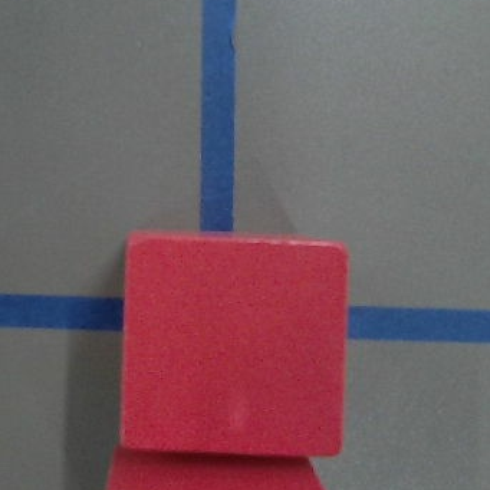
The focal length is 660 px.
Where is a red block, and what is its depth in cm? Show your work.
Location: (234, 316)
Opposite edges: (123, 340), (344, 348)
Size in the image = sqrt((344 - 123)^2 + (348 - 340)^2) = 221 px
True size ≈ 5.1 cm
Distance = focal length * true size / size in the image = 660 * 5.1 / 221 = 15.2 cm
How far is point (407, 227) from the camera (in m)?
0.201
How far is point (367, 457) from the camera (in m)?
0.202
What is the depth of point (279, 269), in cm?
15.1
